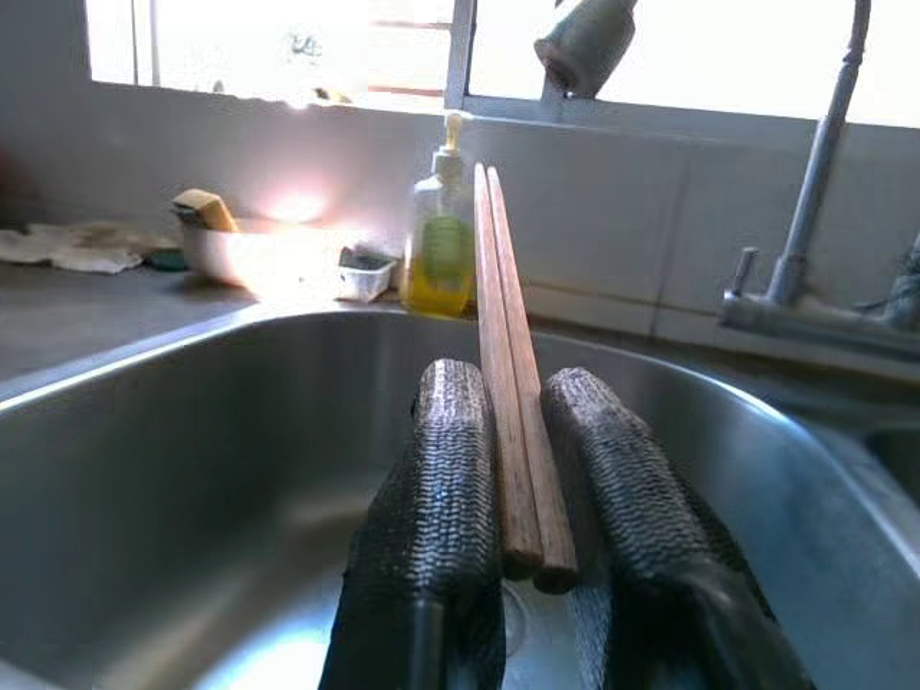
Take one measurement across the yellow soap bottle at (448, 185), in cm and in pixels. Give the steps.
Physical size ≈ 18.8 cm
Endpoints: (434, 314), (457, 113)
Size in the image = sqrt((457 - 434)^2 + (314 - 113)^2) = 202 px
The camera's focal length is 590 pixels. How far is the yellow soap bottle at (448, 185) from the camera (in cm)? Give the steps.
Depth = focal length * physical size / size in the image = 590 * 18.8 / 202 = 54.9 cm
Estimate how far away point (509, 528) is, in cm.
7.2
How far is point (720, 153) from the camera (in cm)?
51.8
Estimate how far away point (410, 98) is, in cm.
68.9
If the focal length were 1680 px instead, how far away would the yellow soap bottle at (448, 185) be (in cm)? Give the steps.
Depth = focal length * physical size / size in the image = 1680 * 18.8 / 202 = 156.4 cm
